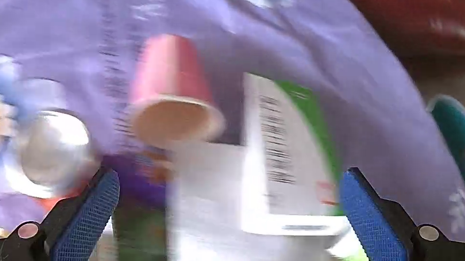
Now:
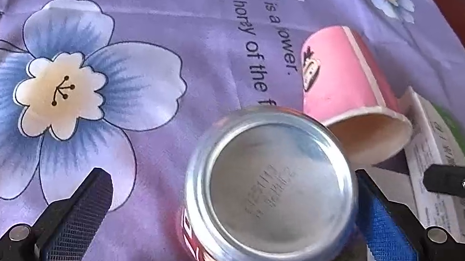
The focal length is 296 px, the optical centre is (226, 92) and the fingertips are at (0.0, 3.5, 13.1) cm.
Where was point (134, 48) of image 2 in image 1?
[30, 83]
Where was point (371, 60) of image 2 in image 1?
[188, 58]
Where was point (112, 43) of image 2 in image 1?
[19, 83]
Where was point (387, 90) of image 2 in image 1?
[193, 80]
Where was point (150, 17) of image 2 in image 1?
[45, 58]
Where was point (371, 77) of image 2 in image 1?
[170, 73]
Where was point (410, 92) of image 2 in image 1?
[244, 76]
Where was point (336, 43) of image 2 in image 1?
[155, 50]
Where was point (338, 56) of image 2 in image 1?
[152, 61]
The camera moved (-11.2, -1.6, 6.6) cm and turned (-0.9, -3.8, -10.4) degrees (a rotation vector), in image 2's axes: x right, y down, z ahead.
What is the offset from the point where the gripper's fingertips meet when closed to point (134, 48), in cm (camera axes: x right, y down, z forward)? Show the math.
Match in image 1: (30, 83)
Lens distortion: too large to triangulate
Depth ≈ 20.7 cm
Right of the camera ≈ -6.7 cm
Down from the camera ≈ -3.2 cm
Offset = (right, down, depth) - fingertips = (-6.7, -3.2, 20.7) - (0.0, 3.5, 13.1) = (-6.7, -6.7, 7.6) cm
Between the fingers? no
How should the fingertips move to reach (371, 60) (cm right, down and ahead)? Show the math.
Match in image 1: (188, 58)
Lens distortion: too large to triangulate
Depth ≈ 18.4 cm
Right of the camera ≈ 9.9 cm
Down from the camera ≈ -2.1 cm
Offset = (right, down, depth) - fingertips = (9.9, -2.1, 18.4) - (0.0, 3.5, 13.1) = (9.9, -5.6, 5.3) cm
Between the fingers? no
